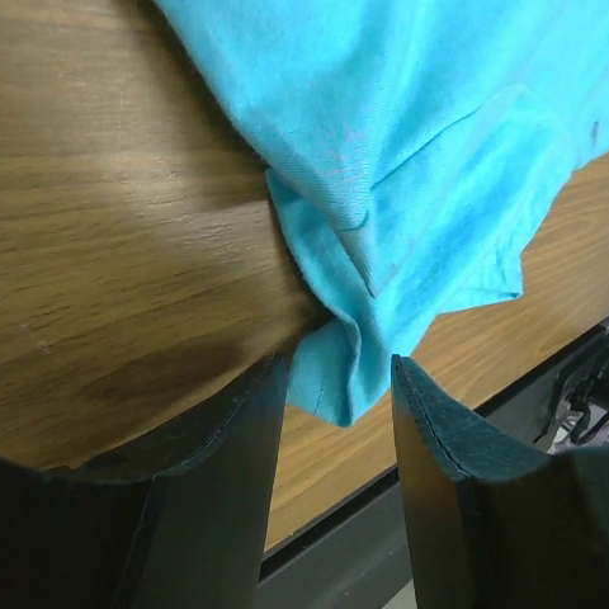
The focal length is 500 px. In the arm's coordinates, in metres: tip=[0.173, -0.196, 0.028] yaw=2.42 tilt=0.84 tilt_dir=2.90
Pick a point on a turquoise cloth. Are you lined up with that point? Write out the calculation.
Turquoise cloth: pixel (420, 127)
Spot straight below the gripper: (290, 335)
Offset right in the image ≈ 0.020 m
Offset up in the image ≈ 0.067 m
Image right, in the arm's axes = (cos(yaw), sin(yaw)) = (cos(2.42), sin(2.42)) = (-0.751, 0.661)
Image up, in the arm's axes = (-sin(yaw), cos(yaw)) = (-0.661, -0.751)
Move = offset right × image right + offset up × image up = 0.020 × (-0.751, 0.661) + 0.067 × (-0.661, -0.751) = (-0.059, -0.037) m
New position = tip + move = (0.173, -0.196) + (-0.059, -0.037) = (0.114, -0.233) m
Distance to move = √((-0.059)² + (-0.037)²) = 0.070 m
Lined up (within 0.02 m)? 0.070 ≥ 0.02, so no
